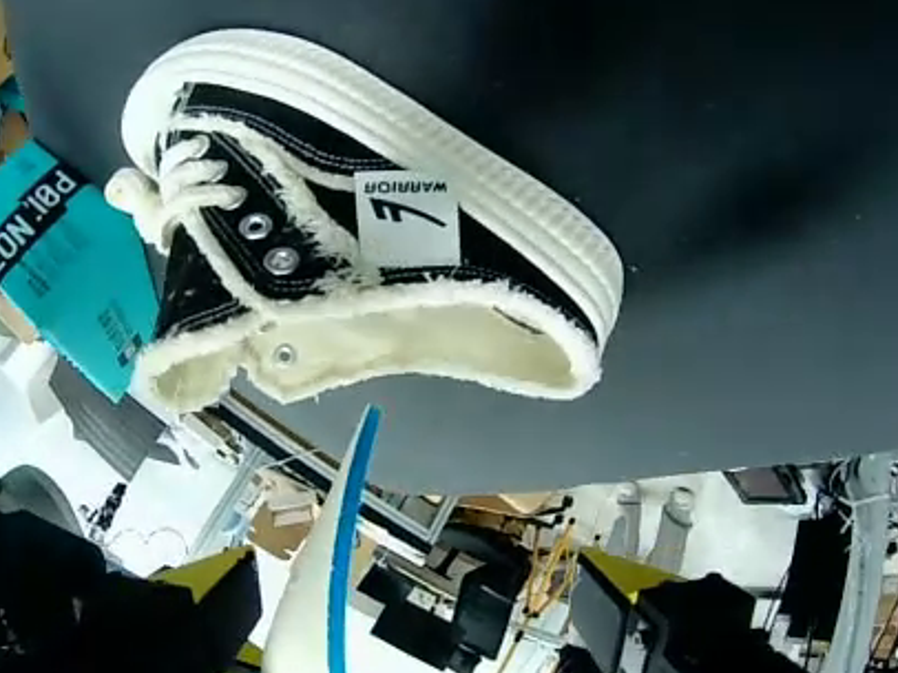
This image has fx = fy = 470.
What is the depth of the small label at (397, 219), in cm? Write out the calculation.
Actual span ≈ 3.4 cm
Edge pixels: (358, 221), (458, 216)
Span in the image = √((458 − 358)² + (221 − 216)²) = 100 px
Distance = focal length × actual span / span in the image = 470 × 3.4 / 100 = 16.0 cm
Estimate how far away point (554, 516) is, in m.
2.650
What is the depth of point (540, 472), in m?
0.386
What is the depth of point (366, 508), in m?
1.396
